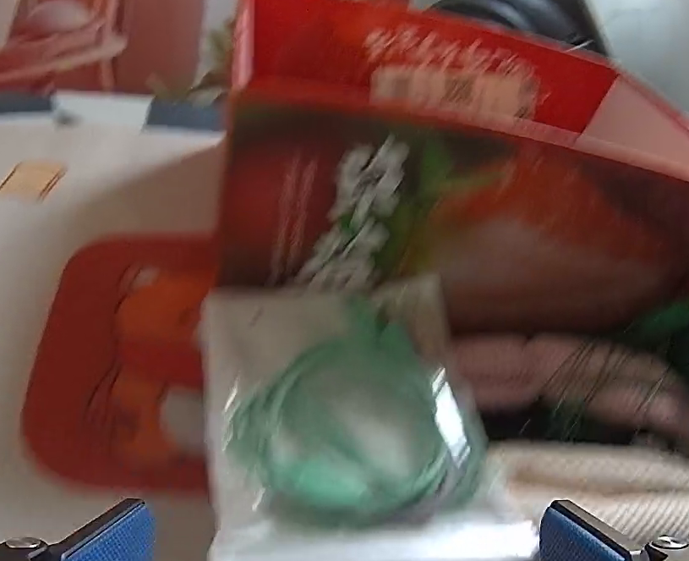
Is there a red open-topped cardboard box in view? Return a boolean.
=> True
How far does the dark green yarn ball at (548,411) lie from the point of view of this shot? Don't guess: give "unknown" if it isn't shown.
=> unknown
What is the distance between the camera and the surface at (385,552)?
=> Approximately 7.6 in.
